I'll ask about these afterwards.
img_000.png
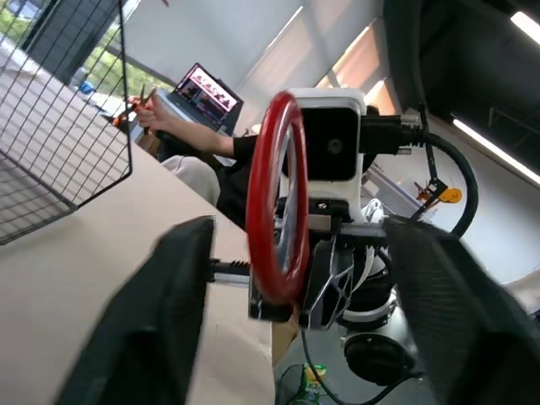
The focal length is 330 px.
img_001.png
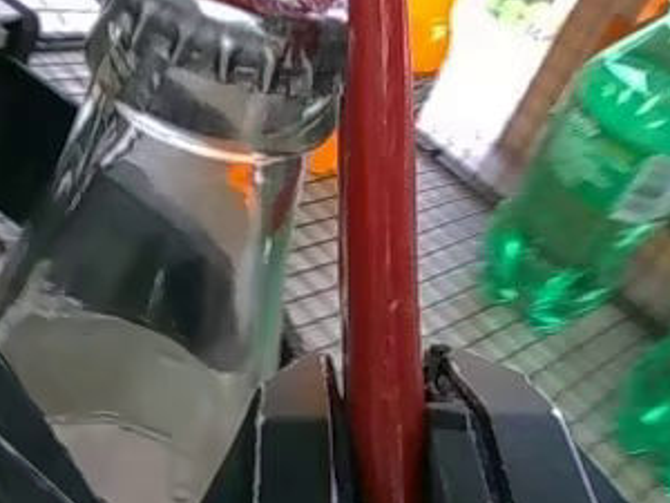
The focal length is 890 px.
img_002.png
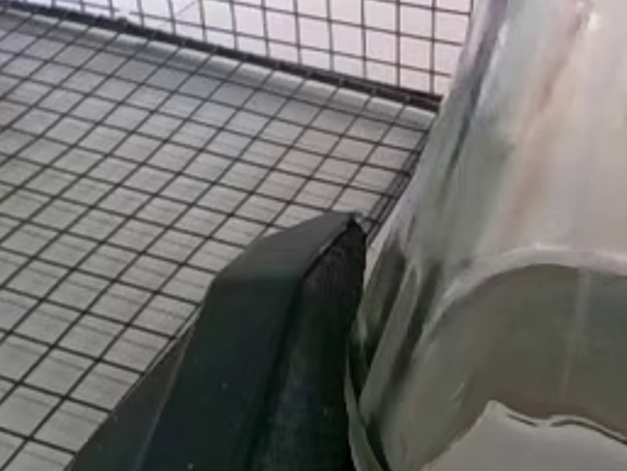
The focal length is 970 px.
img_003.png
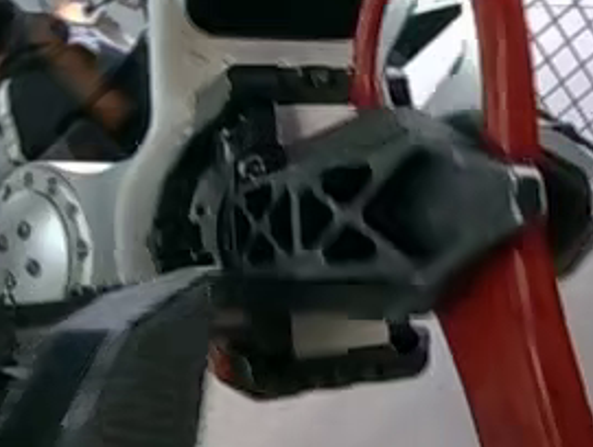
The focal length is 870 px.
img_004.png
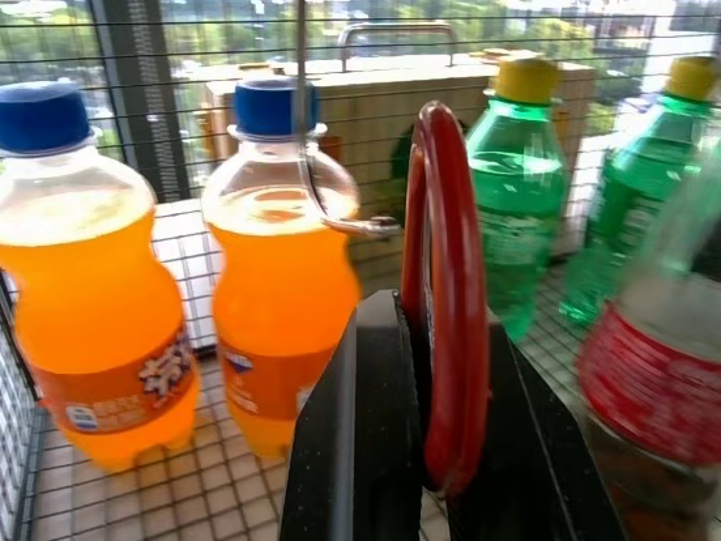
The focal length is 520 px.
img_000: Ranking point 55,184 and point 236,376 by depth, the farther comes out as point 55,184.
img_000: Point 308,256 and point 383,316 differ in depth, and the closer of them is point 308,256.
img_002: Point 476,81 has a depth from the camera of eight centimetres.
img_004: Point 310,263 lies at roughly eighteen centimetres from the camera.
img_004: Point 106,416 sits twenty centimetres from the camera.
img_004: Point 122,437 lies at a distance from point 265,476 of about six centimetres.
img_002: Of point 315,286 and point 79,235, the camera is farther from point 79,235.
